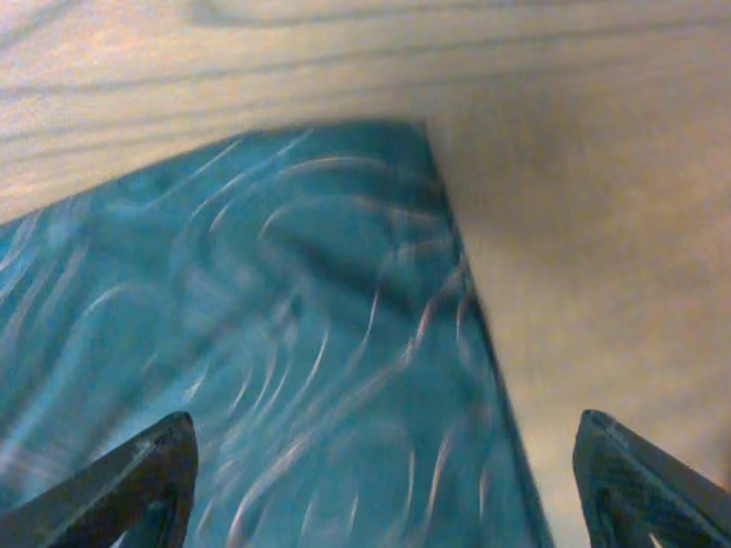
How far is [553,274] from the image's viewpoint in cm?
20.6

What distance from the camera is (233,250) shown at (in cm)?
22.8

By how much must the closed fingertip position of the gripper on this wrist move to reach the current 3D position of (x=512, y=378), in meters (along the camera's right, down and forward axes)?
(0.059, 0.009, 0.110)

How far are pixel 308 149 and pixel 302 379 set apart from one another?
10.4cm

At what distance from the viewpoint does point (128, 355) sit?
23.1 centimetres

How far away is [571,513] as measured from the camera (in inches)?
7.72

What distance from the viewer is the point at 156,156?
0.24 meters

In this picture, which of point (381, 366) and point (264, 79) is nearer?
point (381, 366)

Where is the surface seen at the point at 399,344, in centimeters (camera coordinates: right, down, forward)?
(1.5, 3.0, 21.3)

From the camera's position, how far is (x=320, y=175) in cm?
22.5

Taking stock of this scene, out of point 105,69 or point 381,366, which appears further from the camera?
point 105,69

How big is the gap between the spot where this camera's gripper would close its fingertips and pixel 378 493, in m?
0.13

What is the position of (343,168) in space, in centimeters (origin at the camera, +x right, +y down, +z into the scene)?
(-1.0, -4.8, 22.4)

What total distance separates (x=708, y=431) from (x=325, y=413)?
15.6 cm

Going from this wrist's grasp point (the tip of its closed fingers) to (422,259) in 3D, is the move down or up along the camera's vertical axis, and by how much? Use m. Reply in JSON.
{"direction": "up", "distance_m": 0.041}

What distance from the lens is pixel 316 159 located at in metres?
0.23

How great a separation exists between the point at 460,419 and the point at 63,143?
0.23 metres

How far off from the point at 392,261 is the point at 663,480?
6.18 inches

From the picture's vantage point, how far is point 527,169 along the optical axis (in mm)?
211

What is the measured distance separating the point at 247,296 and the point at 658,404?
0.589 ft

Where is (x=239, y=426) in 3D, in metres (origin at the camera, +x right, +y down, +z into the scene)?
(-0.055, 0.068, 0.220)

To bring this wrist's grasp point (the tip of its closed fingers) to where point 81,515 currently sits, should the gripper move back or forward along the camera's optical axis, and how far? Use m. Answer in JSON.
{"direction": "back", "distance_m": 0.033}

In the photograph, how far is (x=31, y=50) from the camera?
255 mm

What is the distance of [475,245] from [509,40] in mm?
94
